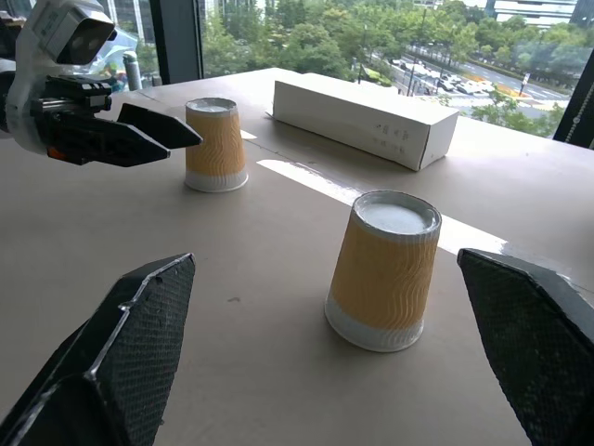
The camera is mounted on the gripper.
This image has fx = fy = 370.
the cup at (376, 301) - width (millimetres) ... 58
